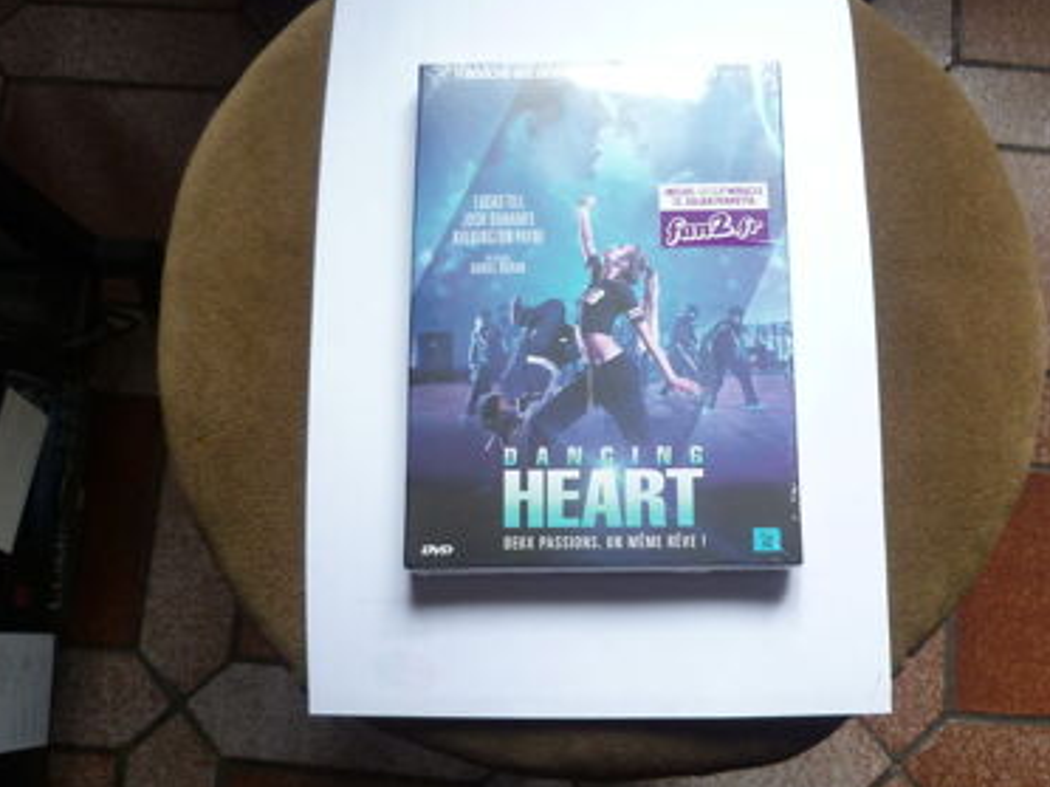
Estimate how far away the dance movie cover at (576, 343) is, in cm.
40.7
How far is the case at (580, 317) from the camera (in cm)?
40.7
